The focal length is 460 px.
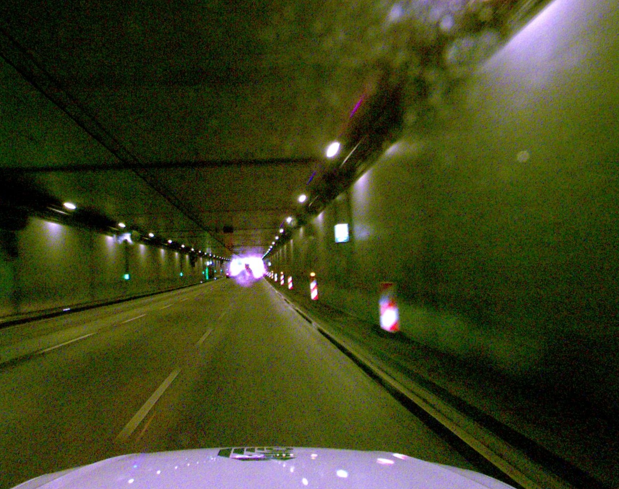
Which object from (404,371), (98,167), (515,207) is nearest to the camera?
(515,207)

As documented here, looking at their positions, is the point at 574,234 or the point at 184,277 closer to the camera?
the point at 574,234

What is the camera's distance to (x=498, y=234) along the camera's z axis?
641 cm

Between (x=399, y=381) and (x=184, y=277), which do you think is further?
(x=184, y=277)

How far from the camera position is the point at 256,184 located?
18790 mm

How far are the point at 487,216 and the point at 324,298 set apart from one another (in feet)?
50.3

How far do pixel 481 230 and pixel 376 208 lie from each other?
545 centimetres

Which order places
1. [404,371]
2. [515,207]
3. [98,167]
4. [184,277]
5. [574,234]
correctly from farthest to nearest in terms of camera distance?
[184,277]
[98,167]
[404,371]
[515,207]
[574,234]

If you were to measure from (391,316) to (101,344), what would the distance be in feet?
21.5

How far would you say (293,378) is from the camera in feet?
22.4

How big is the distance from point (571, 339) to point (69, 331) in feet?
39.2

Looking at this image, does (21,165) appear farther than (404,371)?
Yes

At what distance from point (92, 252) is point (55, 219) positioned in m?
5.01

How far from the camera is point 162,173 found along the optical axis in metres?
15.8

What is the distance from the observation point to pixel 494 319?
21.3 ft

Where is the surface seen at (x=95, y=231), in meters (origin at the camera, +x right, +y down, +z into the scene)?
(-12.71, -0.76, 25.88)

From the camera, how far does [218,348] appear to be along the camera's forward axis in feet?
31.8

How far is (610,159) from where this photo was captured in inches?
178

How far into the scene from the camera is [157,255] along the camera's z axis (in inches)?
1678

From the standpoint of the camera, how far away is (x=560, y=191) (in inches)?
205

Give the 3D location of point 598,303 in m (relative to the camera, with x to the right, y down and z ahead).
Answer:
(2.63, 0.56, 4.67)

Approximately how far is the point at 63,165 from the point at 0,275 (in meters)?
5.26

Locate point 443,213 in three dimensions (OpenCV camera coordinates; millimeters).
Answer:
(2156, -492, 8126)
